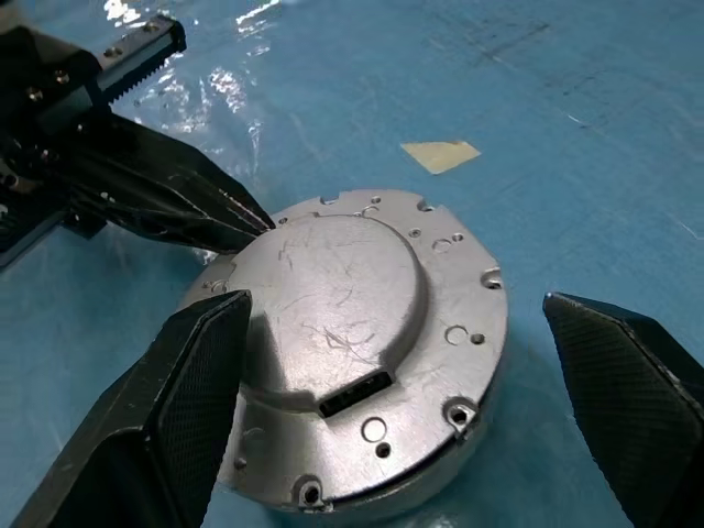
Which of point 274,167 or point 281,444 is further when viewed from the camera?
point 274,167

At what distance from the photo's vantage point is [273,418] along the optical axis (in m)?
0.092

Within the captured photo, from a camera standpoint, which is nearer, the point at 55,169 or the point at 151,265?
the point at 55,169

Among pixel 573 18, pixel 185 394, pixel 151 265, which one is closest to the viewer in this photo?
pixel 185 394

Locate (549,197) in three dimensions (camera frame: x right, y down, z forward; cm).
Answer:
(8.2, -2.7, 17.3)

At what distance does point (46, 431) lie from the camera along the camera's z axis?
15.6cm

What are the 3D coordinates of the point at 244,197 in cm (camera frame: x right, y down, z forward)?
(-3.1, -2.1, 13.3)

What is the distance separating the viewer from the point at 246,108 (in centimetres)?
25.7

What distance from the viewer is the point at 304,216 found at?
133 millimetres

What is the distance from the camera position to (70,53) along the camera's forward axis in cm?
12.4

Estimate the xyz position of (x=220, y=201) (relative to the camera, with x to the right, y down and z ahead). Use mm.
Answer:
(-37, -19, 129)

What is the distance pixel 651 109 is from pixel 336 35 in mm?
193

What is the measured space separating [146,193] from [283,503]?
9.5 cm

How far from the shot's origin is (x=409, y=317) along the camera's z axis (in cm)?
9.4

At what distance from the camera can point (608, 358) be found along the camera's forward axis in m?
0.076

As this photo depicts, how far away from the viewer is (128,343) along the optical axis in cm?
17.1

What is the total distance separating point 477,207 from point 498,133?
0.047 m

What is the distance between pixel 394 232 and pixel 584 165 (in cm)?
11.6

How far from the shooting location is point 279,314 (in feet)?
0.340

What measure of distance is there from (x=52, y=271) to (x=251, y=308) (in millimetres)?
155

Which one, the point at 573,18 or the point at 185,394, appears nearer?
the point at 185,394

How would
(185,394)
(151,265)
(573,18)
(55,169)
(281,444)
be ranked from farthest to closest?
(573,18)
(151,265)
(55,169)
(281,444)
(185,394)

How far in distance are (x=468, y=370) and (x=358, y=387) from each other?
2.3cm
